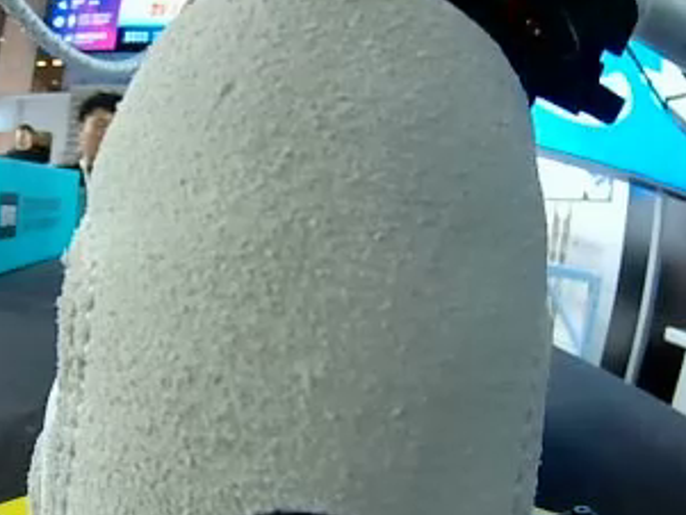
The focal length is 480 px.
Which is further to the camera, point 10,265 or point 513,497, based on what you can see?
point 10,265

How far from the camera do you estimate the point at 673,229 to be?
1.761m

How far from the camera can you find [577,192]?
343.9 centimetres

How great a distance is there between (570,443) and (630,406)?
0.405ft

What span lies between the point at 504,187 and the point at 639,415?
0.346m

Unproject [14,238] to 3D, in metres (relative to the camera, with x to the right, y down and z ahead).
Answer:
(-0.396, -0.033, 0.491)

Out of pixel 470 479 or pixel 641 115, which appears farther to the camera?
pixel 641 115

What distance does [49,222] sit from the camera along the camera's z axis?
0.598 m

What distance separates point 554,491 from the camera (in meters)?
0.187

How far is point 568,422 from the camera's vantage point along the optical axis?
276 millimetres

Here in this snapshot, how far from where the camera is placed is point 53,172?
1.968ft

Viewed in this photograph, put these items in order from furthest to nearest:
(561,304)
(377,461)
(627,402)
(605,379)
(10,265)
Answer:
(561,304), (10,265), (605,379), (627,402), (377,461)

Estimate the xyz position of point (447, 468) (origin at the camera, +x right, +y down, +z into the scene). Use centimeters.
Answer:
(1.2, 2.2, 4.8)

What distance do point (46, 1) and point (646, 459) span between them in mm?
8078

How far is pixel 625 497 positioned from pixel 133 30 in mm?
7628

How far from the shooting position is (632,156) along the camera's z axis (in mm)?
1547

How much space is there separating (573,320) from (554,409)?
278.6 cm

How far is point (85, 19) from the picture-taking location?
583.7 cm

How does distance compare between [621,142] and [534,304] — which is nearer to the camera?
[534,304]

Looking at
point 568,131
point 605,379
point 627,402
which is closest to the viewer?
point 627,402

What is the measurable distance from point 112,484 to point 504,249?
5.1cm

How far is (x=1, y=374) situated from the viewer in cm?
21.0

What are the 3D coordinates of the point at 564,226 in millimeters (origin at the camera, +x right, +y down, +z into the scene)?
(1785, -278, 3599)
